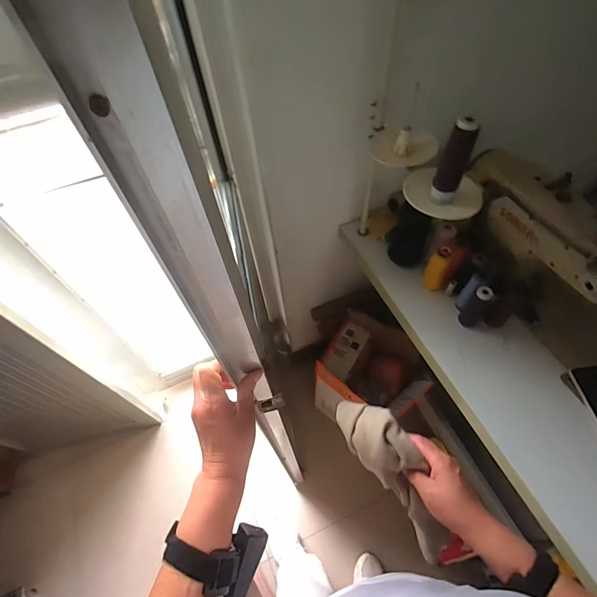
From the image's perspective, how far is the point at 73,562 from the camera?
3.700 ft

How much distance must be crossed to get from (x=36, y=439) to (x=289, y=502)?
90.3cm

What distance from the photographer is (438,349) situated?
2.431 feet

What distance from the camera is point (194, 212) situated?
0.204m

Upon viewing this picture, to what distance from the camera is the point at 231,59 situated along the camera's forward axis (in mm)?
618

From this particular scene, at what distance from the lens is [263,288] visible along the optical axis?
3.990ft

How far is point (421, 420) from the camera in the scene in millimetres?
1172

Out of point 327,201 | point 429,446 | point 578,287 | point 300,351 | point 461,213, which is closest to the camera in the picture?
point 429,446

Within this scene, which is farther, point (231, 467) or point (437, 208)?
point (437, 208)

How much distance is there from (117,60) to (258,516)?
1.324 meters

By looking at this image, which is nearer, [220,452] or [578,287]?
[220,452]

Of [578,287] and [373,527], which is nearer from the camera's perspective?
[578,287]

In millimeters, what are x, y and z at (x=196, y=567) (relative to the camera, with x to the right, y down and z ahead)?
(-94, 249, 320)

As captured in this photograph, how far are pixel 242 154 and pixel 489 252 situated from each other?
0.588 meters

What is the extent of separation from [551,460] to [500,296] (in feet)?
1.059

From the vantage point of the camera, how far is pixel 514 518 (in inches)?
36.04

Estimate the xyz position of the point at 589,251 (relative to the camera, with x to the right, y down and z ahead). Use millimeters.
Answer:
(503, -81, 599)

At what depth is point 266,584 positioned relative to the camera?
101.7 centimetres

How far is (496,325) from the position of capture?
2.439 ft

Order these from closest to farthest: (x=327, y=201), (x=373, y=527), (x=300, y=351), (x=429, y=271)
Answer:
(x=429, y=271)
(x=327, y=201)
(x=373, y=527)
(x=300, y=351)

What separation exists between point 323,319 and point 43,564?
3.964ft

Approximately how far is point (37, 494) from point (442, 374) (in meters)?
1.407

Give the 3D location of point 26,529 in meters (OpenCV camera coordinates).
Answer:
(-0.910, 0.772, 1.158)
